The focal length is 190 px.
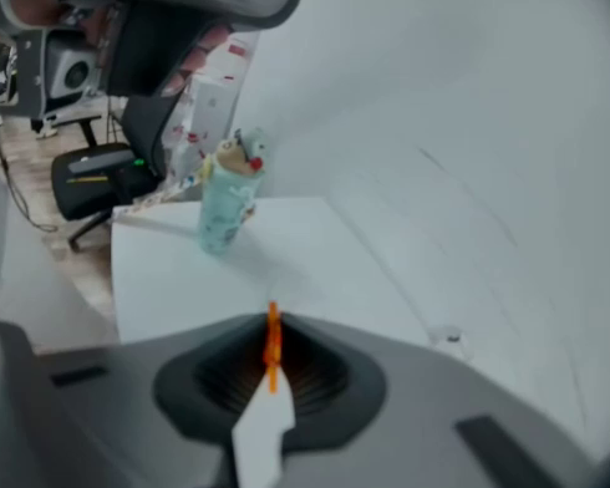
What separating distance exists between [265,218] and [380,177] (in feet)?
1.12

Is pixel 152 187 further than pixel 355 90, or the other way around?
pixel 152 187

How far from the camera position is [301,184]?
735 millimetres

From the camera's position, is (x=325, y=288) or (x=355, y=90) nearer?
(x=325, y=288)

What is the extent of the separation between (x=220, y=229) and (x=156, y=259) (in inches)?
4.78

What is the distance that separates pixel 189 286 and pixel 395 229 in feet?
1.67

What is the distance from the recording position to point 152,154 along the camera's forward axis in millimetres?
576

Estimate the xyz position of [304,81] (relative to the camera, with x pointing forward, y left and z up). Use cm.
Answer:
(60.8, -2.2, 65.7)

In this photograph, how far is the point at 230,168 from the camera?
19.9 centimetres

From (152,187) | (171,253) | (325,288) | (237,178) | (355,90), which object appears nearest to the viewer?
(237,178)

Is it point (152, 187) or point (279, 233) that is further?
point (152, 187)

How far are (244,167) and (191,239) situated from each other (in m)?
0.19

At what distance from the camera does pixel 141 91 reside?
0.06m

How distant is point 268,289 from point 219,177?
21.1cm

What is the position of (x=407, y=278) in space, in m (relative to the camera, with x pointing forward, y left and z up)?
(0.504, -0.285, -0.097)

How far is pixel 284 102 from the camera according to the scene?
71.2cm

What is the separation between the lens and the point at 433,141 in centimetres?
38.3

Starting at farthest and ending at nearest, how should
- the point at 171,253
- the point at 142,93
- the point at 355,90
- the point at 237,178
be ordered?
1. the point at 355,90
2. the point at 171,253
3. the point at 237,178
4. the point at 142,93

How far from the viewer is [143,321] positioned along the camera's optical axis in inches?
7.52

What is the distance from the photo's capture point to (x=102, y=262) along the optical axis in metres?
0.72

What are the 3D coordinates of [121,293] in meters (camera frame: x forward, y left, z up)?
(0.189, 0.255, -0.079)

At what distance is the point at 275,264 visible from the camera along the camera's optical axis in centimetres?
37.2

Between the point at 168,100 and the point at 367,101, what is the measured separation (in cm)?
75.0
